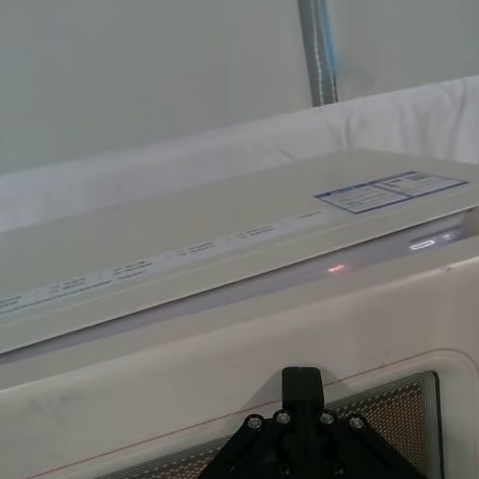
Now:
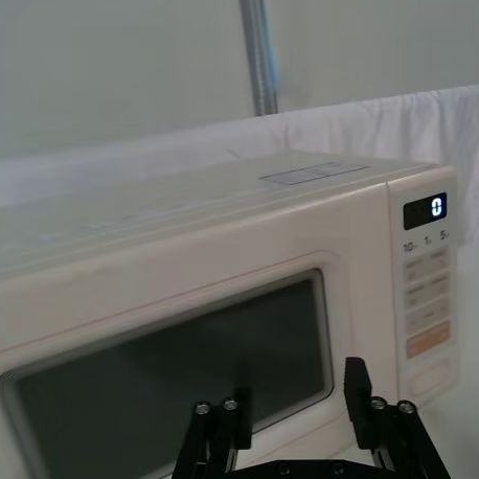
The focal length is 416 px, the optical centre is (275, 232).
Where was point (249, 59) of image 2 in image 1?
[304, 37]
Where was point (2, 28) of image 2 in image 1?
[34, 21]
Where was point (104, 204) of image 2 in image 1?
[122, 233]
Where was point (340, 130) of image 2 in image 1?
[414, 118]
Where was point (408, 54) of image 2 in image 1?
out of view
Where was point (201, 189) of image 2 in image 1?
[240, 214]
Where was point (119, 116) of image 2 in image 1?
[161, 111]
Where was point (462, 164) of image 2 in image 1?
out of view
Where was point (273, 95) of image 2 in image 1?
[333, 80]
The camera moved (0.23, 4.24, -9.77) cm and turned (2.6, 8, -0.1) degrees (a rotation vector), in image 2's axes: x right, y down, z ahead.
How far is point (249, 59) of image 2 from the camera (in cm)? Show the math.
Match in image 1: (304, 37)
Lens distortion: small
Corrected for the turn = (304, 37) rotated by (-2.6, -8, 0.1) degrees = (246, 60)
Shift in x = 246 - 249 = -3 px, too small to triangulate
Depth by eye ~ 86.6 cm
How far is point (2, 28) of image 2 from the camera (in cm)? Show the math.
Match in image 1: (34, 21)
Lens distortion: small
Corrected for the turn = (34, 21) rotated by (-2.6, -8, 0.1) degrees = (-44, 25)
Shift in x = -44 - 2 = -46 px
Pixels from centre = -44 - 275 = -319 px
Depth = (focal length * move right - pixels from centre * move ahead) / shift = (416 * 0.23 - (-319) * (-9.77)) / (-46) = (95.68 - 3116.63) / (-46) = -3020.95 / (-46) = 65.7 cm
